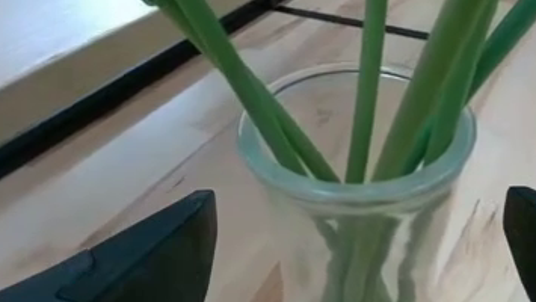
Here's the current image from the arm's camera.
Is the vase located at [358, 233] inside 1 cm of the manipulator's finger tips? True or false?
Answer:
false
